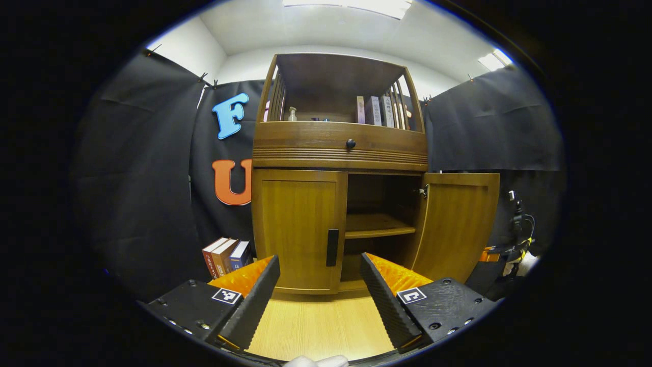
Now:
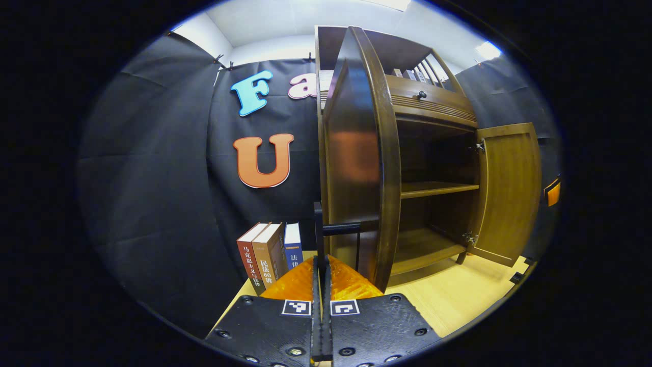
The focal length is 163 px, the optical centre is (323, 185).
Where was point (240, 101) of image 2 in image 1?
[219, 124]
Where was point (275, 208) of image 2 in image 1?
[243, 223]
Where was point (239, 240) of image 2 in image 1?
[203, 250]
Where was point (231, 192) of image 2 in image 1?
[209, 206]
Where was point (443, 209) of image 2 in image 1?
[389, 240]
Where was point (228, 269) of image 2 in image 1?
[205, 267]
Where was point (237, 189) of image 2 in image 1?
[214, 204]
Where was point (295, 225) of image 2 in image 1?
[246, 243]
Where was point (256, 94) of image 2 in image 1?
[233, 118]
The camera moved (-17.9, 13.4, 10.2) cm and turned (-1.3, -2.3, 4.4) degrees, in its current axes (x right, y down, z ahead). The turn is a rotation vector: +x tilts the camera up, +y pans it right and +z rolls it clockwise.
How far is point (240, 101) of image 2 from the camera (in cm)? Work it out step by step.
Same point in image 1: (219, 124)
Lens distortion: too large to triangulate
Estimated depth ≈ 70.8 cm
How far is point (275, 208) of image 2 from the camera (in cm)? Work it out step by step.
Same point in image 1: (243, 223)
Lens distortion: too large to triangulate
Estimated depth ≈ 77.4 cm
